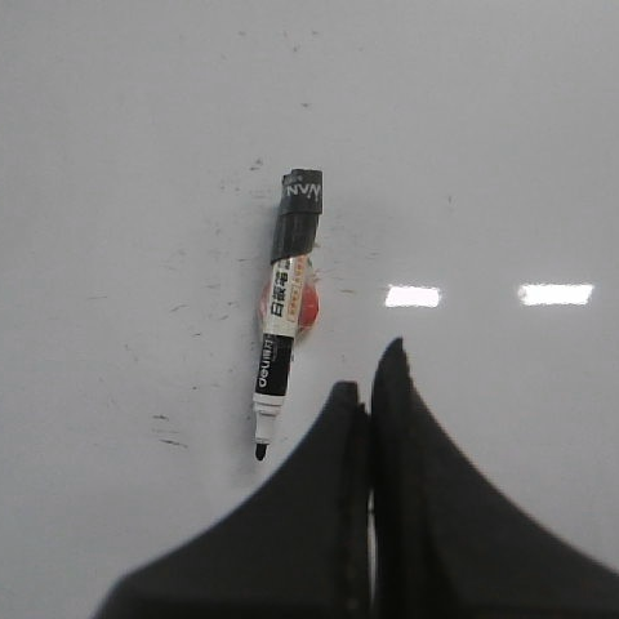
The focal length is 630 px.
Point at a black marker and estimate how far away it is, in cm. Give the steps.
Pixel: (299, 212)
Opposite edges: (262, 459), (306, 170)
Size in pixels = √((306 - 262)² + (459 - 170)²) = 292 px
Actual size ≈ 14.2 cm
Depth = focal length × actual size / size in pixels = 630 × 14.2 / 292 = 30.6 cm
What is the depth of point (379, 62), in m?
0.342
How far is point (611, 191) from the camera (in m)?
0.346
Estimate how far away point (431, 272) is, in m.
0.335
